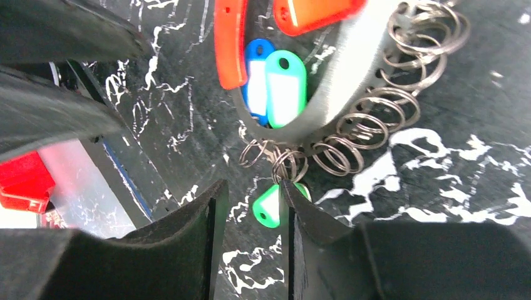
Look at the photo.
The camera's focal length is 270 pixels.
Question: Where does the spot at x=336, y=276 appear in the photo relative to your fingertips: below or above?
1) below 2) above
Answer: 1

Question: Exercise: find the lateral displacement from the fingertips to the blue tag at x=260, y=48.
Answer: Right by 0.006 m

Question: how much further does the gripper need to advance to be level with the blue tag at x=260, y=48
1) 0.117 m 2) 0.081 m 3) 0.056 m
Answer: 3

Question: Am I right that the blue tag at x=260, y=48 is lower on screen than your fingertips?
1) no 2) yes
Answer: 1

